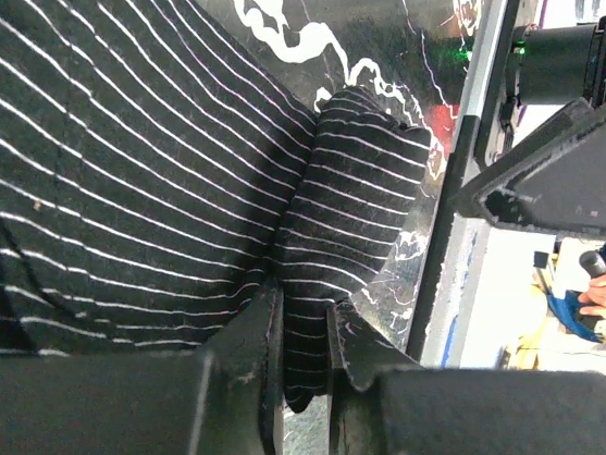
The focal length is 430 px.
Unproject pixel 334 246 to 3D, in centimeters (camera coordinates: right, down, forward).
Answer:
(1.0, 0.6, 13.4)

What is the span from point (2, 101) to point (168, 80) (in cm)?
3.8

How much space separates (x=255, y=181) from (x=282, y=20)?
2.17 inches

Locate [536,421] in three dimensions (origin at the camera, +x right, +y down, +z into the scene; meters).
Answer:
(0.017, 0.014, 0.031)

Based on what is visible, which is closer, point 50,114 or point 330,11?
point 50,114

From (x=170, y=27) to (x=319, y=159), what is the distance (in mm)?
62

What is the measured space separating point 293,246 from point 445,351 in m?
0.281

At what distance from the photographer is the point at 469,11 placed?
287mm

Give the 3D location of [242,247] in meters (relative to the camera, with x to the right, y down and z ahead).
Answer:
(-0.019, 0.006, 0.136)

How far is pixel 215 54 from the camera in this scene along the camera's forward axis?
11.6 centimetres

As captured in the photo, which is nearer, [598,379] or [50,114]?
[598,379]

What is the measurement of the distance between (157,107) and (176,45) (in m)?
0.016

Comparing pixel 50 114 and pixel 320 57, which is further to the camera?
pixel 320 57

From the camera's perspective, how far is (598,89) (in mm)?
311

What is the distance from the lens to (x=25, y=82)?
3.05 inches

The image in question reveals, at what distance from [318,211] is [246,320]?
4.9 cm

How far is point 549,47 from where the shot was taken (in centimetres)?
33.3

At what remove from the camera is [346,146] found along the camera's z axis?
14.1 centimetres

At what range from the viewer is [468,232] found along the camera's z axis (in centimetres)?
36.0

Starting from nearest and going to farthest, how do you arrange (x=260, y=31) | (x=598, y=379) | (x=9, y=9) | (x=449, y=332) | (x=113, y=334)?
(x=598, y=379), (x=9, y=9), (x=113, y=334), (x=260, y=31), (x=449, y=332)

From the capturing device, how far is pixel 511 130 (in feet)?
1.279

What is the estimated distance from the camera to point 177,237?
0.116 metres

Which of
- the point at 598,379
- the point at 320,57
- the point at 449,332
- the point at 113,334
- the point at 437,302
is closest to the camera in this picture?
the point at 598,379
